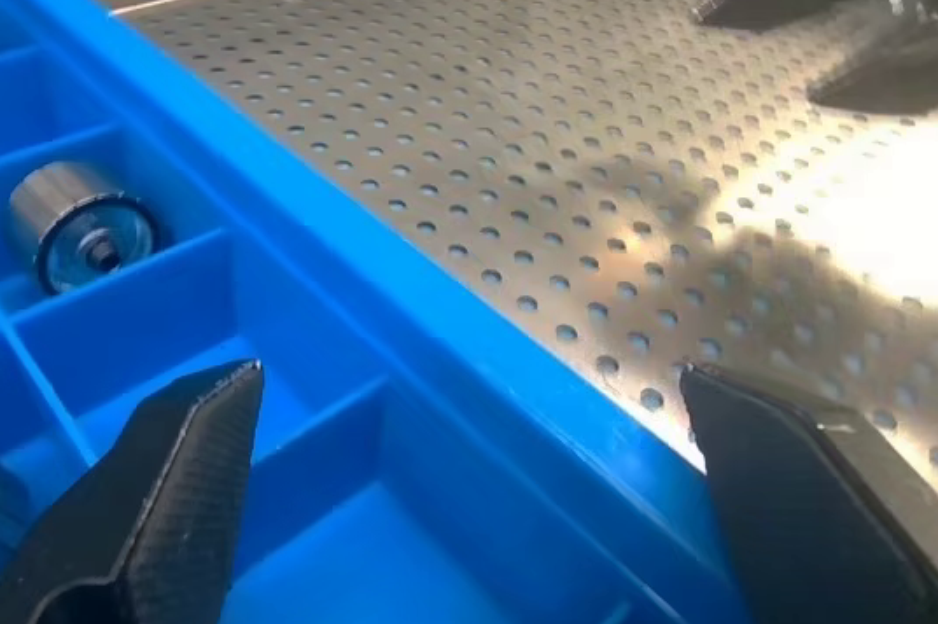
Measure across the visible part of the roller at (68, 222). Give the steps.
Physical size ≈ 2.8 cm
Opposite edges: (20, 244), (129, 196)
Size in the image = √((129 − 20)² + (244 − 196)²) = 119 px
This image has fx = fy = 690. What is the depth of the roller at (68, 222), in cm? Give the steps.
Distance from the camera = focal length × physical size ÷ size in the image = 690 × 2.8 ÷ 119 = 16.2 cm
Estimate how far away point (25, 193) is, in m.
0.17
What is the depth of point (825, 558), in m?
0.07
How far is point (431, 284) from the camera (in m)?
0.12
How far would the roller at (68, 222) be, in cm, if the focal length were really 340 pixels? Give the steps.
Distance from the camera = focal length × physical size ÷ size in the image = 340 × 2.8 ÷ 119 = 8.0 cm
